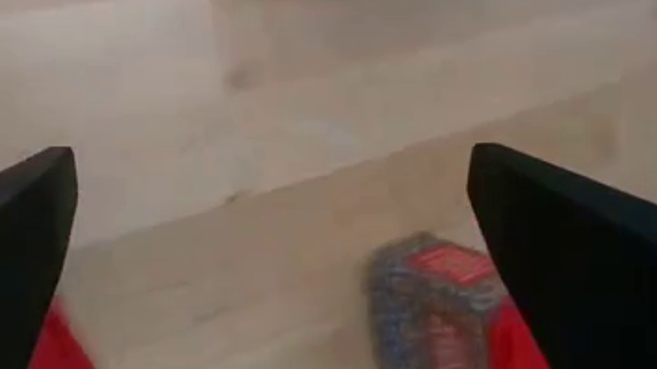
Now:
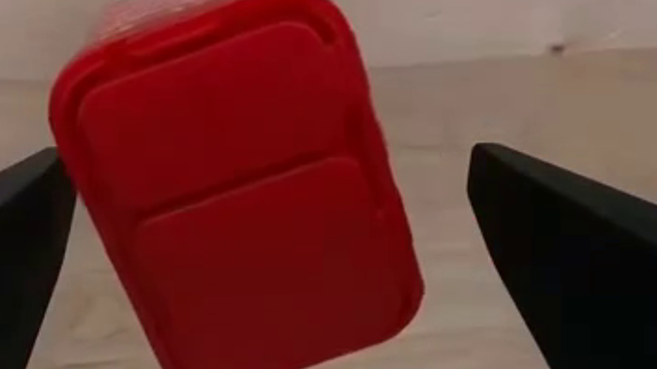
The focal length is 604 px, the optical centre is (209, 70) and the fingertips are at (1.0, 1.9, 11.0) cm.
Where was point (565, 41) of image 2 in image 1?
[235, 193]
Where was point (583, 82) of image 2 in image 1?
[259, 217]
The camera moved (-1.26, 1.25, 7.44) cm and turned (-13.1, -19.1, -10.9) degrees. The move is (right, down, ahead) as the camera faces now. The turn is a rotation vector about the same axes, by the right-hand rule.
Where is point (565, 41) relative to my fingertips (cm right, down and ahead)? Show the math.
Match in image 1: (235, 193)
Lens distortion: small
Without the rotation = (235, 193) rotated by (13.1, 19.1, 10.9) degrees = (432, 79)
Parallax in x = 432 − 565 = -133 px
Pixels from centre = 432 − 209 = 223 px
Depth = (focal length × move right − pixels from centre × move ahead) ÷ parallax = (604 × (-1.26) − 223 × 7.44) ÷ (-133) = (-761.04 − 1659.12) ÷ (-133) = -2420.16 ÷ (-133) = 18.2 cm
Right of the camera = (x − centre x) × depth ÷ focal length = (565 − 209) × 18.2 ÷ 604 = 10.7 cm
Down from the camera = (y − centre y) × depth ÷ focal length = (41 − 70) × 18.2 ÷ 604 = -0.9 cm
Offset = (right, down, depth) − fingertips = (10.7, -0.9, 18.2) − (1.0, 1.9, 11.0) = (9.7, -2.8, 7.2) cm
If I closed now, would that point be between the fingertips? no
